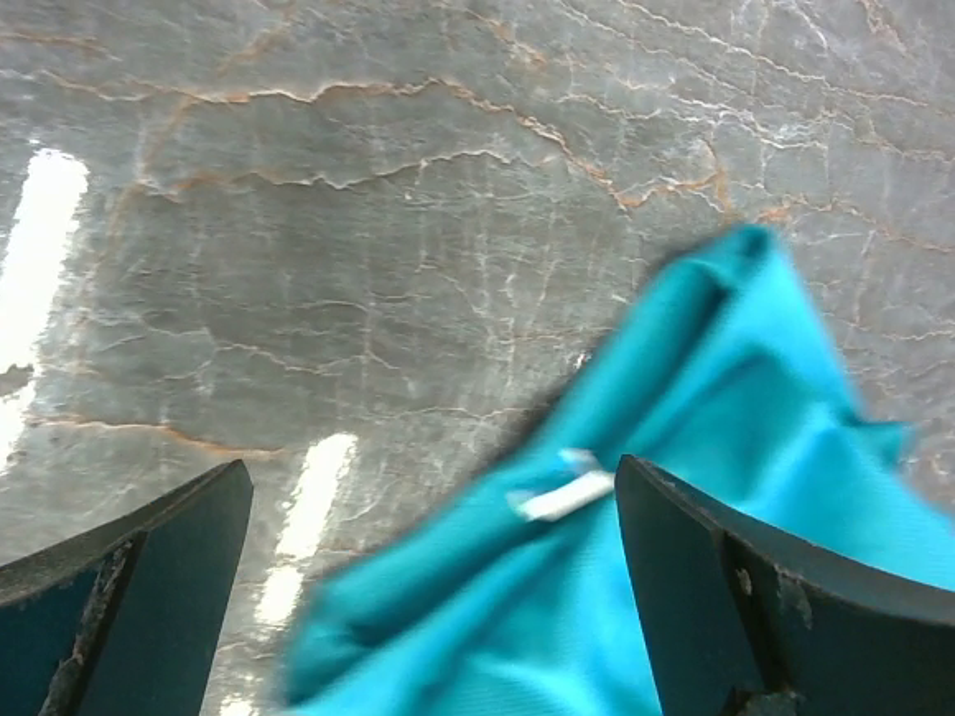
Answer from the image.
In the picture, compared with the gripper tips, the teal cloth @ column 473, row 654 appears lower.
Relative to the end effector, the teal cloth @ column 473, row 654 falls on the right.
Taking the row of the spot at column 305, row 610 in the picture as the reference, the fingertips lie above it.
